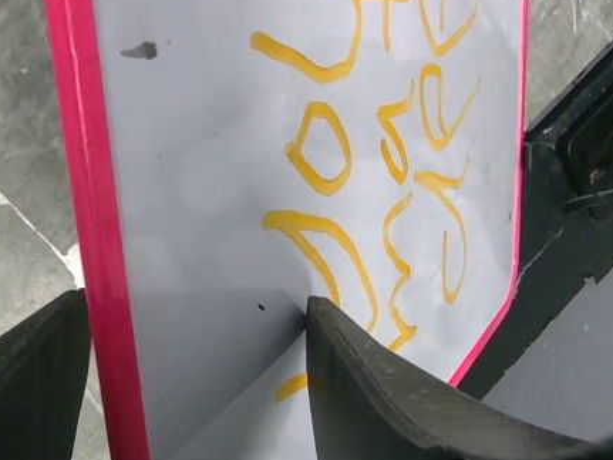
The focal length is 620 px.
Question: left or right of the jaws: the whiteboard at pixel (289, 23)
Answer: right

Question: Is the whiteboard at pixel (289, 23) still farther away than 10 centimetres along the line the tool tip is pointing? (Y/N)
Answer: N

